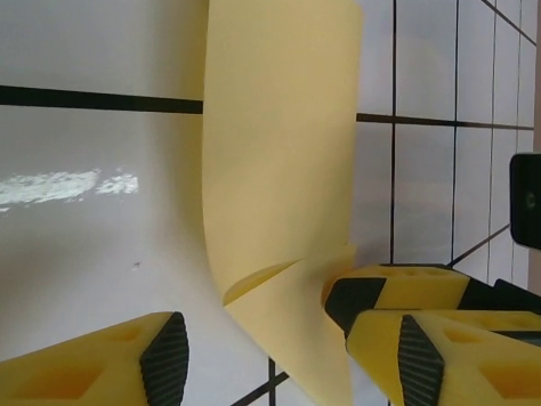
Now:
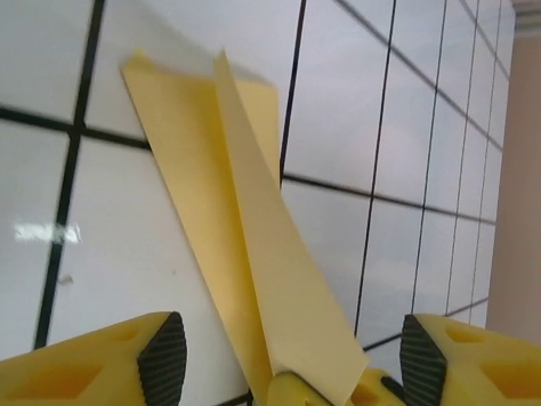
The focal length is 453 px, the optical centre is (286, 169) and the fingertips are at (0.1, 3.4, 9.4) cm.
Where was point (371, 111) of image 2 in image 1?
[383, 22]
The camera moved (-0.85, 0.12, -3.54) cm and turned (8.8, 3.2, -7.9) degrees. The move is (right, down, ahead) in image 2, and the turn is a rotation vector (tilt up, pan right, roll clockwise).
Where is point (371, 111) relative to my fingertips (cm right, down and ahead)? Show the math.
Same point in image 1: (383, 22)
Lens distortion: small
Corrected for the turn = (383, 22) rotated by (-8.8, -3.2, 7.9) degrees = (368, 109)
Shift in x = 368 − 371 = -3 px, too small to triangulate
Estimated depth ≈ 28.3 cm
Right of the camera = (x − centre x) × depth / focal length = (371 − 286) × 28.3 / 453 = 5.3 cm
Down from the camera = (y − centre y) × depth / focal length = (111 − 169) × 28.3 / 453 = -3.6 cm
Offset = (right, down, depth) − fingertips = (5.3, -3.6, 28.3) − (0.1, 3.4, 9.4) = (5.2, -7.0, 18.9) cm
If I closed now, would that point be between the fingertips? no
